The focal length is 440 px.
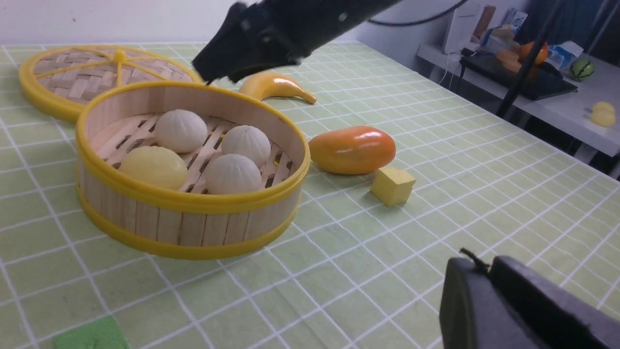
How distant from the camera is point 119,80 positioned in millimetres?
540

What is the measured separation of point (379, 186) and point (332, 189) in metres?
0.057

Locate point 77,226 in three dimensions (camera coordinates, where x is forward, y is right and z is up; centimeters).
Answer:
(37.6, -20.1, -4.0)

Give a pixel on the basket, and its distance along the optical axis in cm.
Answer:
[193,201], 34.7 cm

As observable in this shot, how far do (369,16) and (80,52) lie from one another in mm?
431

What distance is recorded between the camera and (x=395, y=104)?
0.811 metres

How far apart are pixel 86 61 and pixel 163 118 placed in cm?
20.1

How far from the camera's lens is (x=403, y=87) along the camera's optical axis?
90.0 centimetres

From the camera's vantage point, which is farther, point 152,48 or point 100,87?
point 152,48

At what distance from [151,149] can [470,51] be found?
1.197m

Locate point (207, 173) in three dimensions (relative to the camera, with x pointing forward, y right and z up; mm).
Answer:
(410, -99, 6)

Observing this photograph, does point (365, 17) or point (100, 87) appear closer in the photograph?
point (365, 17)

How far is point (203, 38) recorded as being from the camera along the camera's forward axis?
826 mm

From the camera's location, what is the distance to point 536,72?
1.293m

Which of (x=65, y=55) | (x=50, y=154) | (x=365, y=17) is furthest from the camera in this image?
(x=65, y=55)

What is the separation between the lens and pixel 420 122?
77.1 cm

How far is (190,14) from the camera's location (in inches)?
30.73

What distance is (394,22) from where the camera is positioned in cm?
117.9
